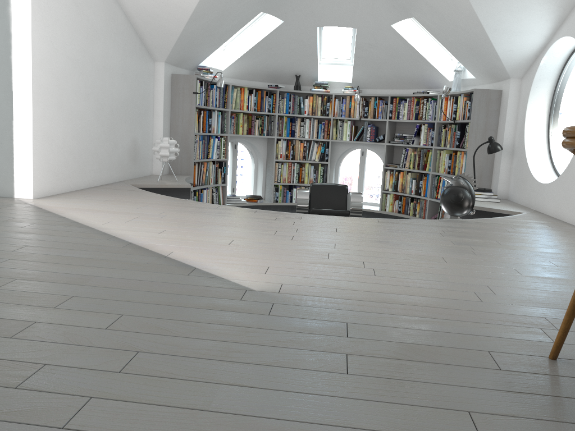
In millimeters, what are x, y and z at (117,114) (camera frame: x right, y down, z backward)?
(-1882, -958, -5516)

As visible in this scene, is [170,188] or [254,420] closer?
[254,420]

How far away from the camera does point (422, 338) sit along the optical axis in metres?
1.69

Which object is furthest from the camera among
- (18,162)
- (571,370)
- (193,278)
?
(18,162)

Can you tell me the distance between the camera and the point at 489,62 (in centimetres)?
601

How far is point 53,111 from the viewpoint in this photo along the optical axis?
4.30 metres

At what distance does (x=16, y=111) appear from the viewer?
4017mm

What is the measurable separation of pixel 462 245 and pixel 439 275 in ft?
2.82

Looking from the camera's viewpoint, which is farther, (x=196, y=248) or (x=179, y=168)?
(x=179, y=168)

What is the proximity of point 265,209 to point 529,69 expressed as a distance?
440 cm

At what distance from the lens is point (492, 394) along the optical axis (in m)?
1.35

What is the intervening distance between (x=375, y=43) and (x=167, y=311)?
6.48 meters

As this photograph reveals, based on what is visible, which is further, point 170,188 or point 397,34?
point 397,34

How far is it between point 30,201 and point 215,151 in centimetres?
370

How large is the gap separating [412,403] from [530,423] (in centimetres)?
28

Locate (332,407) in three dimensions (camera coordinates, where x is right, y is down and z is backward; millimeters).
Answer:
(111, 513, -1233)

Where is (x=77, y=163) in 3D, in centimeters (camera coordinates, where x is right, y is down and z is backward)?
(-200, -35, -476)

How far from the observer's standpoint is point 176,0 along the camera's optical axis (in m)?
5.23

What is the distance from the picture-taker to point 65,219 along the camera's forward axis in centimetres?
336

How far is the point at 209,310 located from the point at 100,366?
53cm

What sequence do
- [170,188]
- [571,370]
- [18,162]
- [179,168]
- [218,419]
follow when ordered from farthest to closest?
[179,168], [170,188], [18,162], [571,370], [218,419]

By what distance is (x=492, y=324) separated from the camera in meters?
1.87

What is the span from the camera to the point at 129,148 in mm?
5904
